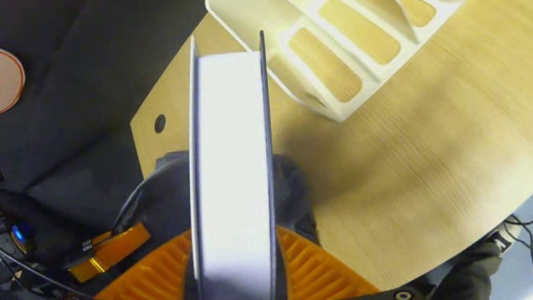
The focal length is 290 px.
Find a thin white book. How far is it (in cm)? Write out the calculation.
Location: (232, 196)
Endpoints: (191, 204), (274, 197)
Span in pixels = sqrt((274 - 191)^2 + (204 - 197)^2) = 83 px
Actual span ≈ 3.1 cm
Distance from the camera = focal length * actual span / span in pixels = 290 * 3.1 / 83 = 10.8 cm
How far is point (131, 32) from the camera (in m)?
0.655
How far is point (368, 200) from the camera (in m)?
0.338
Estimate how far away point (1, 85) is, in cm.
55.2
